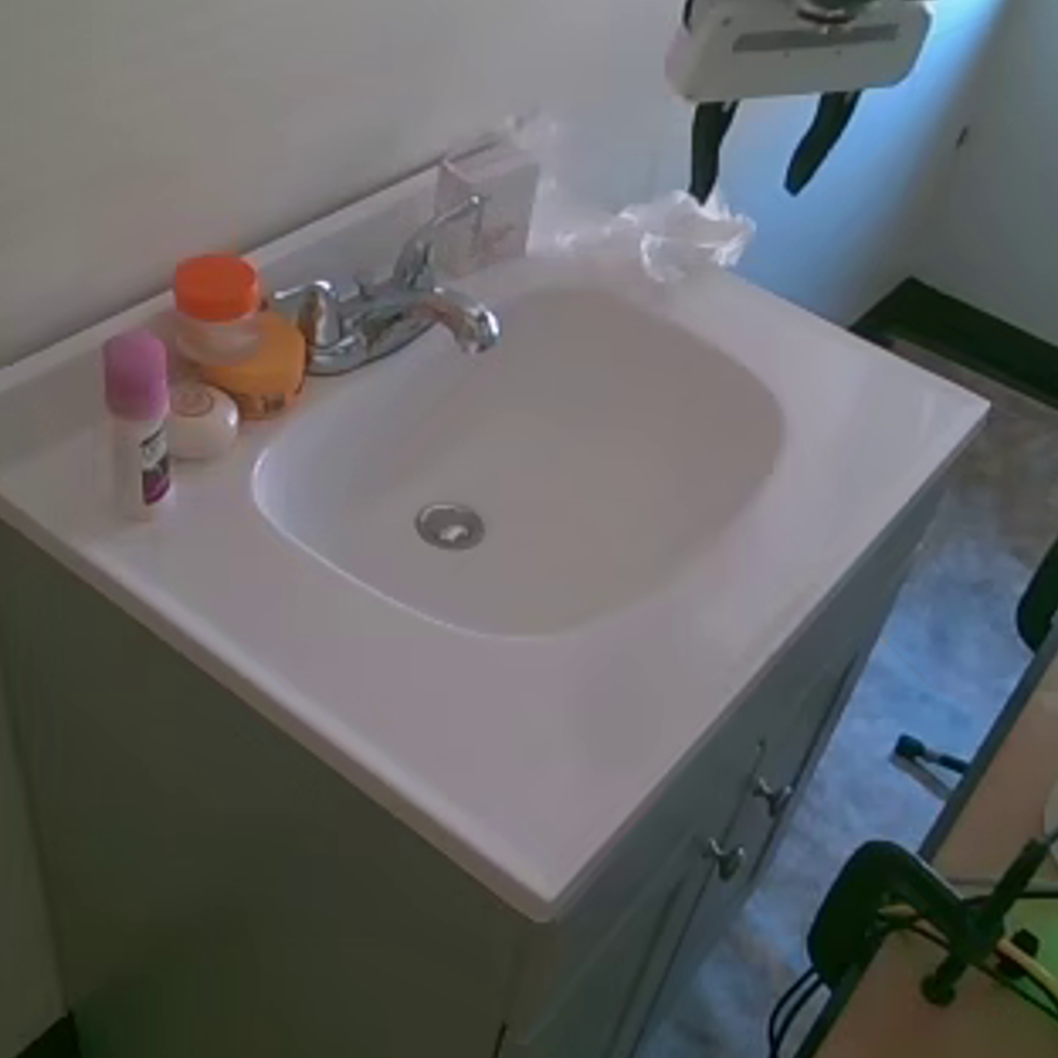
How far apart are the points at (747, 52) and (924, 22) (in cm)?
14.0
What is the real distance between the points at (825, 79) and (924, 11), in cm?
8.0
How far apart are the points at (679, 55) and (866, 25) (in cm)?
14.3
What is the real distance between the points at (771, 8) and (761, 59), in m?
0.038
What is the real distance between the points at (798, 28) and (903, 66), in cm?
11.0
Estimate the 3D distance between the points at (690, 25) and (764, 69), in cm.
7.0
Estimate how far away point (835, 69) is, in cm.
97.4
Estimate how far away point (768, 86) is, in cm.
96.2
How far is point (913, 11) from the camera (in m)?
0.949
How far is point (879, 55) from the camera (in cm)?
98.1
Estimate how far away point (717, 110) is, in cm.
97.1
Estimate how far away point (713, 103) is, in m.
0.965
